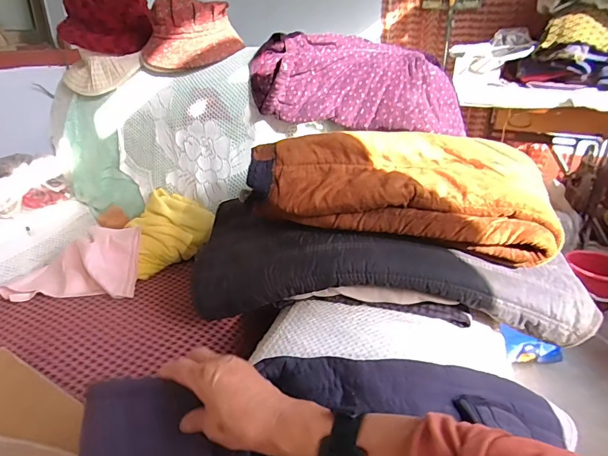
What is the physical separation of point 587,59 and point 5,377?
218.2cm

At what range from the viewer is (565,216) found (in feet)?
7.13

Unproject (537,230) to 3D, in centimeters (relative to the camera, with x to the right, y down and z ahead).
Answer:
(29.9, 0.3, 54.4)

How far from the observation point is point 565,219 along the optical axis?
2183 mm

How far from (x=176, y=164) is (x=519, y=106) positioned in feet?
5.35

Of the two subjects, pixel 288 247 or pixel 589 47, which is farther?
pixel 589 47

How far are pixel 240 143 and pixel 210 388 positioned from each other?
666 mm

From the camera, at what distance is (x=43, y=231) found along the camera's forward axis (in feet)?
3.36

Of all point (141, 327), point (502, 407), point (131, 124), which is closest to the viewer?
point (502, 407)

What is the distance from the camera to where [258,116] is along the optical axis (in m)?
0.90

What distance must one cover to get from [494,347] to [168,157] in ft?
3.85

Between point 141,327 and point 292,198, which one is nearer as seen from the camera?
point 292,198

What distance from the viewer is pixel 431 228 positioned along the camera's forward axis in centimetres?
57.5

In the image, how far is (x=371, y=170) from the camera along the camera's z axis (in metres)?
0.65

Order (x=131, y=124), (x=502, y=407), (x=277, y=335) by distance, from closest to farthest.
(x=502, y=407)
(x=277, y=335)
(x=131, y=124)

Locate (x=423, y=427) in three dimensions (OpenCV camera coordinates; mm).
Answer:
(86, 144, 303)

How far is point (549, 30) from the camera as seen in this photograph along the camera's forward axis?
74.48 inches

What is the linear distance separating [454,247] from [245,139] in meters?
0.53

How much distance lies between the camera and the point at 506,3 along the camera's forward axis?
91.37 inches

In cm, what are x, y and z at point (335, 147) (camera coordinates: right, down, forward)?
(4.8, -12.9, 65.8)

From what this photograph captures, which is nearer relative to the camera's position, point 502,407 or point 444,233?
point 502,407

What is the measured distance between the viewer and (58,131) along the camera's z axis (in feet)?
3.76

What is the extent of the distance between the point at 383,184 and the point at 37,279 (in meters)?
0.77
